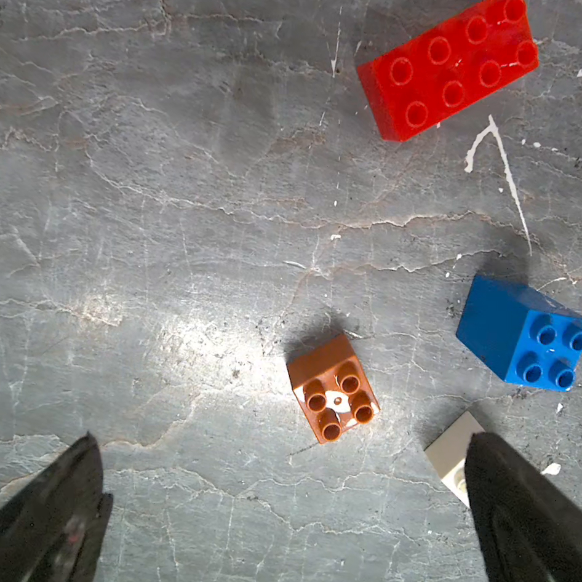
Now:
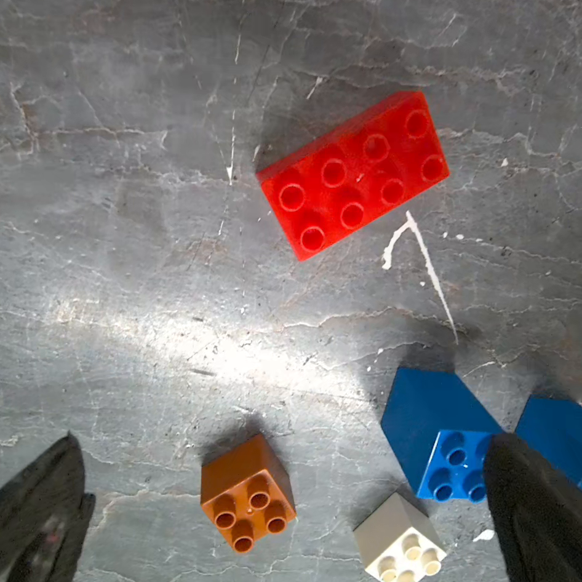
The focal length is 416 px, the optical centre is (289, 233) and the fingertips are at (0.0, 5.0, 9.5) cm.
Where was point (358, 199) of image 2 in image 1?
[460, 79]
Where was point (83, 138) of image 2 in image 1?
[210, 23]
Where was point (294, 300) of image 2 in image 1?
[382, 197]
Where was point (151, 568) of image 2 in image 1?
[230, 472]
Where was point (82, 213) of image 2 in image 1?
[202, 94]
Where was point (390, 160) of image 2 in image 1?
[488, 44]
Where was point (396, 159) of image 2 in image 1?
[494, 43]
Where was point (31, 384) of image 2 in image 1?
[140, 263]
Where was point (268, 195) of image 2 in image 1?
[369, 83]
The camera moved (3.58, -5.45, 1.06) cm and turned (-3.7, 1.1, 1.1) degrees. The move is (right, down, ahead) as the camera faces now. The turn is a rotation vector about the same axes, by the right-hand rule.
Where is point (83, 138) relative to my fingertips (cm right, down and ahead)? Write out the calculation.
In image 1: (210, 23)
Lens distortion: small
Without the rotation = (210, 23) rotated by (3.7, -1.1, -1.1) degrees = (194, -11)
Parallax in y = -11 - 138 = -149 px
Pixels from centre = -11 - 233 = -244 px
Depth = (focal length × move down - pixels from centre × move ahead) / parallax = (416 × (-5.45) - (-244) × 1.06) / (-149) = (-2267.2 - (-258.64)) / (-149) = -2008.56 / (-149) = 13.5 cm
Right of the camera ≈ -6.7 cm
Down from the camera ≈ -2.9 cm
Offset = (right, down, depth) - fingertips = (-6.7, -2.9, 13.5) - (0.0, 5.0, 9.5) = (-6.7, -7.9, 4.0) cm
Between the fingers? no
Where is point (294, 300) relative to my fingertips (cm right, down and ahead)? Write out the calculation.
In image 1: (382, 197)
Lens distortion: small
Without the rotation = (382, 197) rotated by (3.7, -1.1, -1.1) degrees = (373, 168)
Parallax in y = 168 - 300 = -132 px
Pixels from centre = 168 - 233 = -65 px
Depth = (focal length × move down - pixels from centre × move ahead) / parallax = (416 × (-5.45) - (-65) × 1.06) / (-132) = (-2267.2 - (-68.9)) / (-132) = -2198.3 / (-132) = 16.7 cm
Right of the camera ≈ 0.2 cm
Down from the camera ≈ 2.5 cm
Offset = (right, down, depth) - fingertips = (0.2, 2.5, 16.7) - (0.0, 5.0, 9.5) = (0.2, -2.5, 7.2) cm
Between the fingers? no
